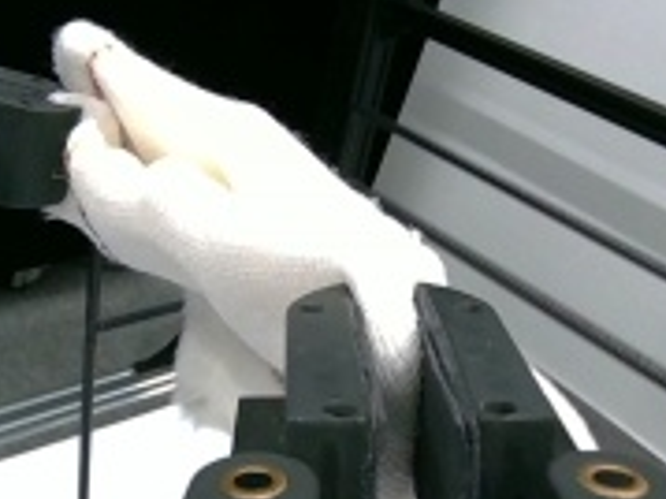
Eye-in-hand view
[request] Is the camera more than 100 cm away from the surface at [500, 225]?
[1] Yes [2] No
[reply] [1] Yes
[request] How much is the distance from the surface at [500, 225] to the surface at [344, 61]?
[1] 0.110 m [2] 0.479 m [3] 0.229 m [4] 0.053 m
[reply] [2] 0.479 m
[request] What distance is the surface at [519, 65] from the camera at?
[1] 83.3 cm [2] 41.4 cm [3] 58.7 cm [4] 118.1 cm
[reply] [4] 118.1 cm
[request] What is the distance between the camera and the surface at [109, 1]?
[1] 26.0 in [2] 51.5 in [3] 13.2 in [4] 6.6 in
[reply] [2] 51.5 in
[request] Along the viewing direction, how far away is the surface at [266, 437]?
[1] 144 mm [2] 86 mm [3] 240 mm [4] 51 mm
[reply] [2] 86 mm
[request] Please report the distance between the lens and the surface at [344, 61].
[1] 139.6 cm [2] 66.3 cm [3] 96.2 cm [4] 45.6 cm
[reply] [1] 139.6 cm
